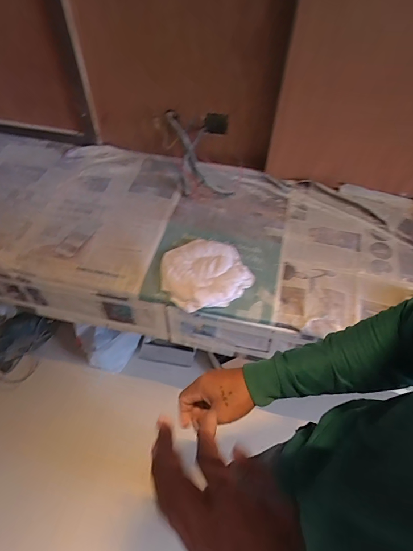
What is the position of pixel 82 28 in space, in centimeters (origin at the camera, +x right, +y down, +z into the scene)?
(-30.2, -60.3, 81.2)

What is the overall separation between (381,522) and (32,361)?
1.470 meters

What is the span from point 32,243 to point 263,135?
717 millimetres

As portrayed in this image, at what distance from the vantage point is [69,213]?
87.8 cm

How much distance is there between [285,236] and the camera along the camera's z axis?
834 millimetres

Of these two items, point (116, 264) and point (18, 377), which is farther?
point (18, 377)

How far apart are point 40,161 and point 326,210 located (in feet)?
2.766

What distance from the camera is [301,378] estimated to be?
0.456 metres

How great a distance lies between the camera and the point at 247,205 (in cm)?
90.7

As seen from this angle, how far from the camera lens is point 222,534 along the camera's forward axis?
27.2cm

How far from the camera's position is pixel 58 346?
1470mm

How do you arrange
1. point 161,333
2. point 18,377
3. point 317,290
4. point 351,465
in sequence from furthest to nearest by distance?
point 18,377
point 161,333
point 317,290
point 351,465

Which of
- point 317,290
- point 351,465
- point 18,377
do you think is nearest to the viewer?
point 351,465

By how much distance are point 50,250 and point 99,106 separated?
0.496 m

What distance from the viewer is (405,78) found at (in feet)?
2.115

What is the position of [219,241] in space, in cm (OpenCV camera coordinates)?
(3.3, -8.5, 82.0)

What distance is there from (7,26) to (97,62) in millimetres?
216

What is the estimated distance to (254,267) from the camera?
77.4 cm

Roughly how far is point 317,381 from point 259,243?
0.430 m

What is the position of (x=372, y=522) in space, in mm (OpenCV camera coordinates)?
(148, 219, 296)

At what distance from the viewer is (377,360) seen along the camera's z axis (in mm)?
419

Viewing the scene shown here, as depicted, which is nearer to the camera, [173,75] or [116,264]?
[116,264]

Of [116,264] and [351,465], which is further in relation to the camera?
[116,264]
